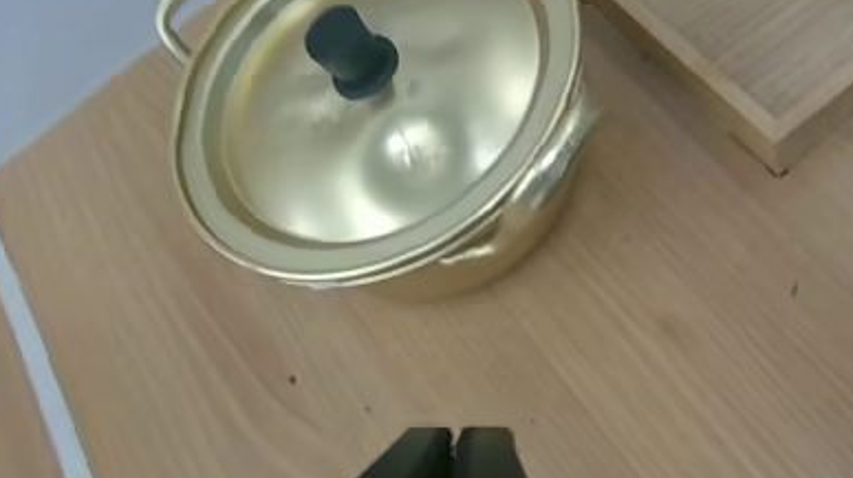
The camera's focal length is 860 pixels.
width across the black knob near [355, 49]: 19 millimetres
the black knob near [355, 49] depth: 269 millimetres
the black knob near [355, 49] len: 30 millimetres
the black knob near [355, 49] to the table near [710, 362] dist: 156 millimetres
